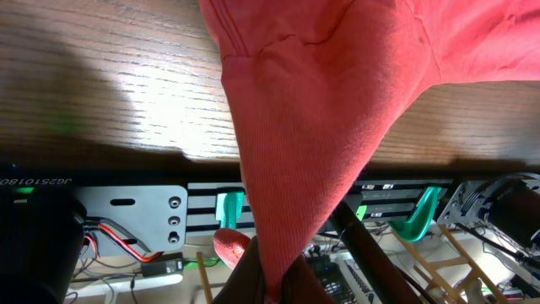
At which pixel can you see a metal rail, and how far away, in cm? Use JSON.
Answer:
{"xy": [127, 210], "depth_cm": 19.5}

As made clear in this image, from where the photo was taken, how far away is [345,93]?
166mm

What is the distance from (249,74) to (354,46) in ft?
0.235

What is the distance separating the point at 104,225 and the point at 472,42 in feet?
1.087

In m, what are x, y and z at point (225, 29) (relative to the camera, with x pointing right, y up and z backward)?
(-0.030, 0.079, -0.176)

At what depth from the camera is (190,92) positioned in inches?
7.79

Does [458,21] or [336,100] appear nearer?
[336,100]

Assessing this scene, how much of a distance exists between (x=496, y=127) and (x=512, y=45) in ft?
0.361

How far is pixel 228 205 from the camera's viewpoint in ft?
0.764

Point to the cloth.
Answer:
(321, 127)

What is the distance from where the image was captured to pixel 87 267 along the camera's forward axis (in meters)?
0.193

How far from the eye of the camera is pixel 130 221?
190mm

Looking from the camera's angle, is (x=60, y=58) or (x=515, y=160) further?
(x=515, y=160)

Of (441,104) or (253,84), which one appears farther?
(441,104)

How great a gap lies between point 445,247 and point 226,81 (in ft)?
8.108

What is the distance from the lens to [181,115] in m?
0.204

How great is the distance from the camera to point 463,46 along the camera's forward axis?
241 millimetres

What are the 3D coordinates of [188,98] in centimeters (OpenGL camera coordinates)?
(-6.1, 4.0, -20.0)

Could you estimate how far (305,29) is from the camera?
18.7cm
